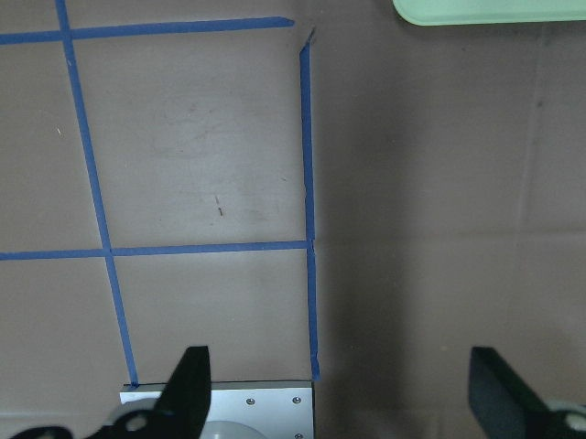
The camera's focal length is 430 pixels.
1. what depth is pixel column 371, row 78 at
It's roughly 44.4 centimeters from the lens.
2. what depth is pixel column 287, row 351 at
It's roughly 55.3 centimeters from the lens.
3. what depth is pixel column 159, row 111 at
It's roughly 45.6 centimeters from the lens.
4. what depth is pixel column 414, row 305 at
It's roughly 52.9 centimeters from the lens.
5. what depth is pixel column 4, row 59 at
It's roughly 44.0 centimeters from the lens.
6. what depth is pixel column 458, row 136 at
It's roughly 46.2 centimeters from the lens.
